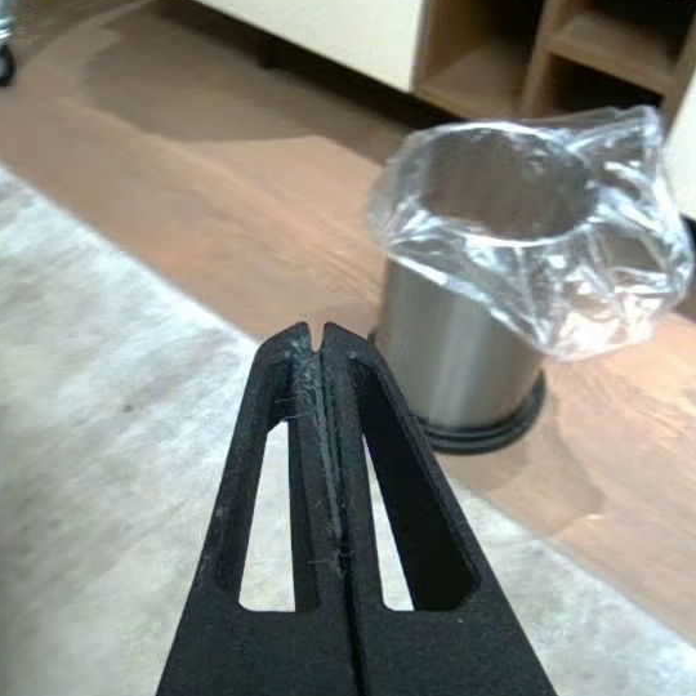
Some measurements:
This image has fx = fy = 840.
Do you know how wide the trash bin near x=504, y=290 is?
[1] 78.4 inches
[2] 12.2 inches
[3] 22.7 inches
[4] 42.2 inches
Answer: [2]
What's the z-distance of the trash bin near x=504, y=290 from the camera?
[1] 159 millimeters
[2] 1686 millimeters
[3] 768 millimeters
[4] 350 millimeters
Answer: [3]
